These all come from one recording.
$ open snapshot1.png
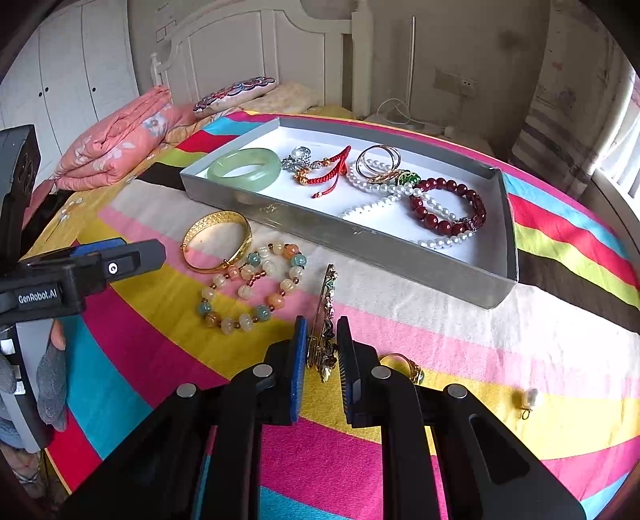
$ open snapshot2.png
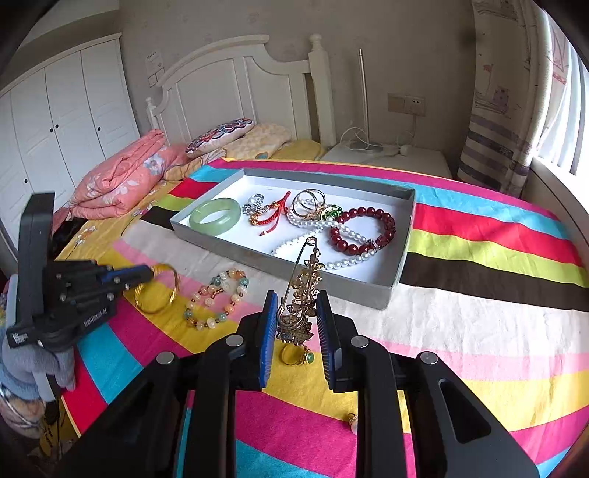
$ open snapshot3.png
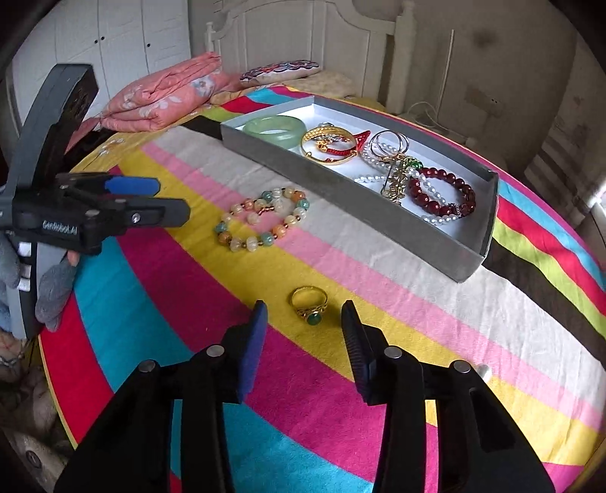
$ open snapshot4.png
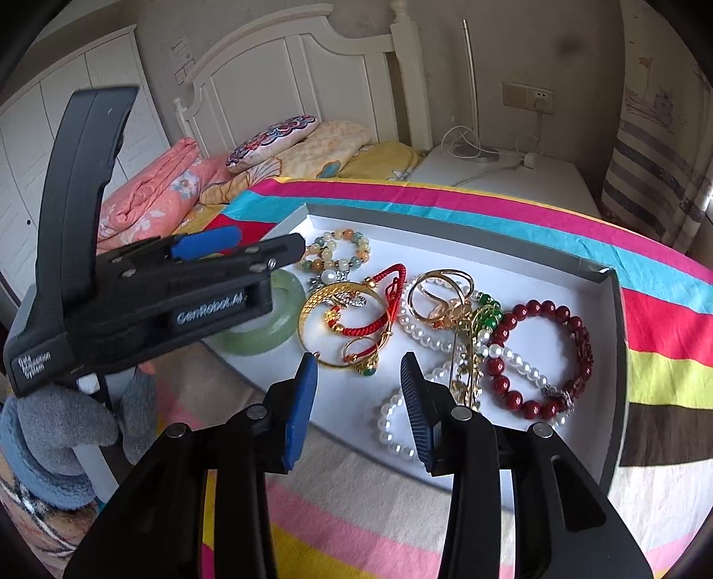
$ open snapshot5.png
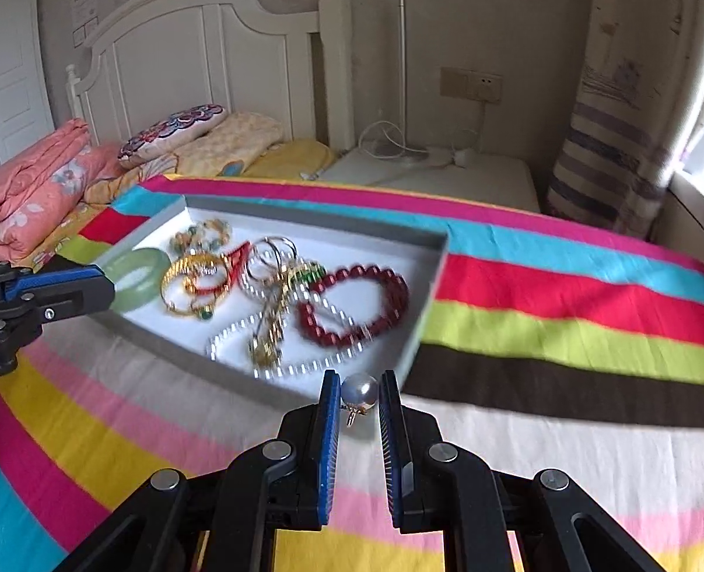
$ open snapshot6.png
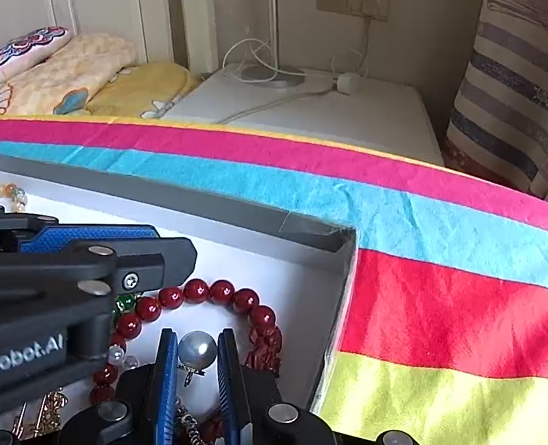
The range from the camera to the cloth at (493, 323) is 0.165 meters.
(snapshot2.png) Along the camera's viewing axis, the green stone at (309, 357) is 0.150 meters out.
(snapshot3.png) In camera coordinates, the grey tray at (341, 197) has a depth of 0.177 meters.
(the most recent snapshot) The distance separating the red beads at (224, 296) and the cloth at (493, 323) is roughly 0.142 meters.
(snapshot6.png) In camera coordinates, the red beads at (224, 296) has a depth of 0.158 meters.
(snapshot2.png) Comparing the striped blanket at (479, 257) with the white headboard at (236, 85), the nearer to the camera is the striped blanket.
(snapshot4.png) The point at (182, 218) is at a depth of 0.890 meters.
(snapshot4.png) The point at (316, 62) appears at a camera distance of 0.762 meters.
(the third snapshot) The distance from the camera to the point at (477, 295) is 0.134 meters.
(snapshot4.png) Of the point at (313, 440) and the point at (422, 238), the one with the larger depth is the point at (422, 238).
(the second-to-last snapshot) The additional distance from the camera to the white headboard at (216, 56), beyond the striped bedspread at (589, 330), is 0.764 meters.
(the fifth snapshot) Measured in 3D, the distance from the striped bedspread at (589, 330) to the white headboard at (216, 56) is 1.294 meters.
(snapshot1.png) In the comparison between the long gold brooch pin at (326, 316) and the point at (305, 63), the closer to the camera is the long gold brooch pin at (326, 316).
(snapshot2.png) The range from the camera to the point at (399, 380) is 0.060 meters.
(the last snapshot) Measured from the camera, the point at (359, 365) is 0.146 meters away.
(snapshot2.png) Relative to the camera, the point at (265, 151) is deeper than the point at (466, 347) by 0.803 meters.
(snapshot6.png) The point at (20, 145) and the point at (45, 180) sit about 0.130 meters from each other.
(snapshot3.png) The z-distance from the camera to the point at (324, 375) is 0.108 meters.
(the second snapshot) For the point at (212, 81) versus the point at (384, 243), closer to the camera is the point at (384, 243).
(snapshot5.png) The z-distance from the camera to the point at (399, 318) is 0.232 meters.
